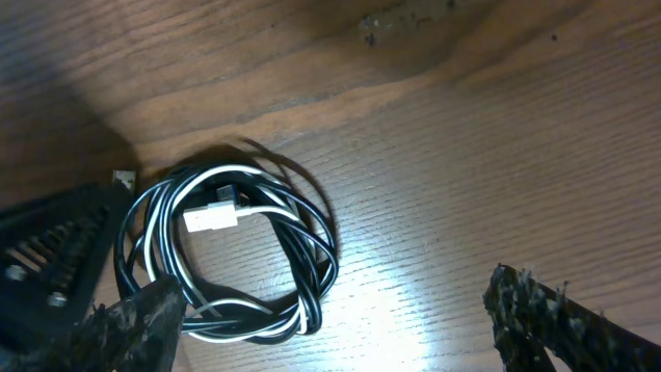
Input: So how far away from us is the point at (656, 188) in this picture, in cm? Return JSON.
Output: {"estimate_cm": 18.4}
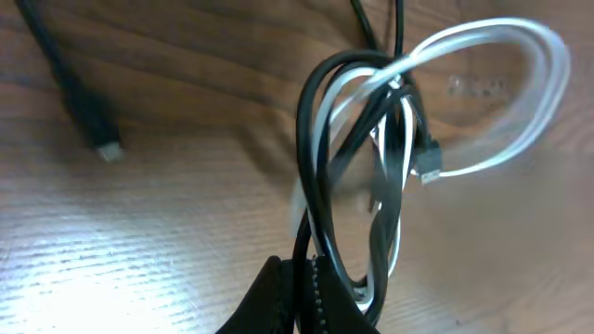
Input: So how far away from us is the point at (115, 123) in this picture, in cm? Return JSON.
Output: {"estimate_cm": 12.1}
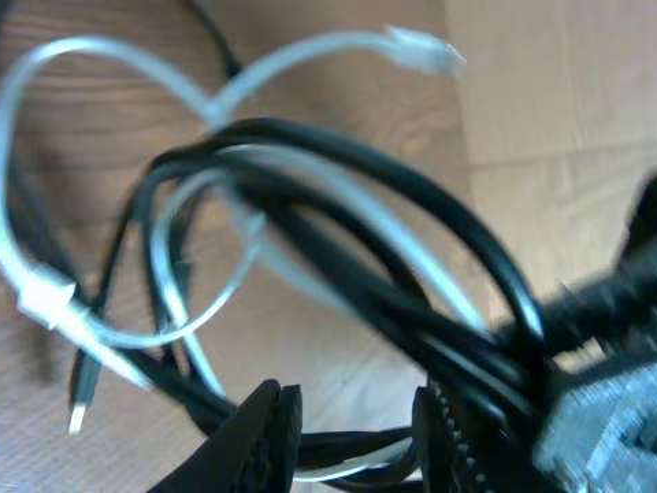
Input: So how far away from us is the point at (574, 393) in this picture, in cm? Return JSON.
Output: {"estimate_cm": 6.0}
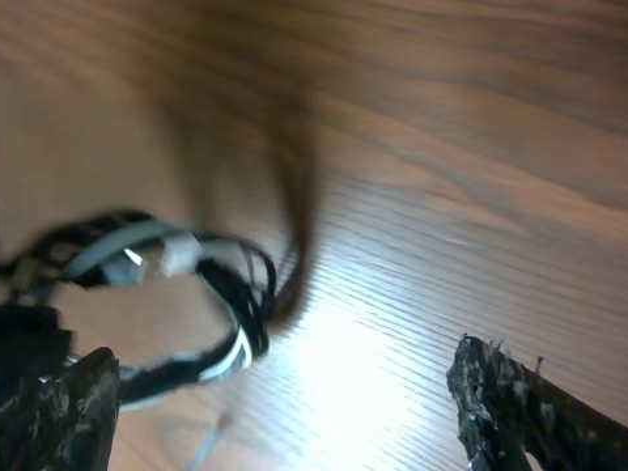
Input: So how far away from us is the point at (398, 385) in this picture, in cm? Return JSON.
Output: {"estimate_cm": 22.3}
